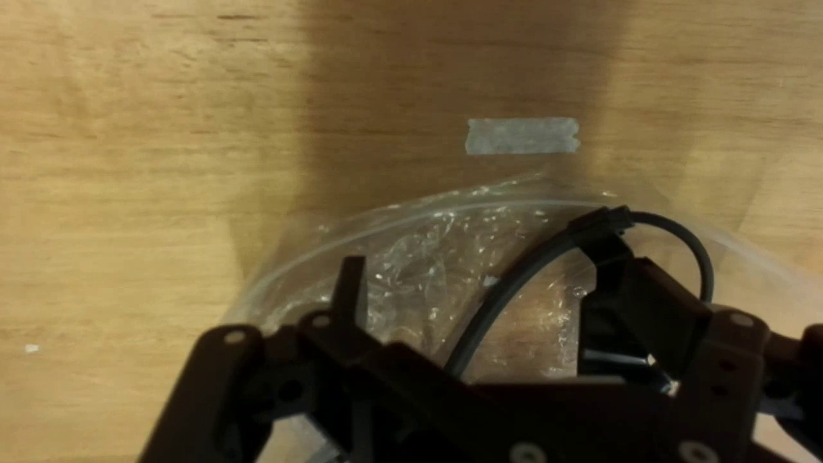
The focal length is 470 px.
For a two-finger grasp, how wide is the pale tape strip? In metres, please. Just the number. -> 0.013
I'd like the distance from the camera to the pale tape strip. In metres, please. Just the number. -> 0.169
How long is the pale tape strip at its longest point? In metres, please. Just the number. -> 0.040
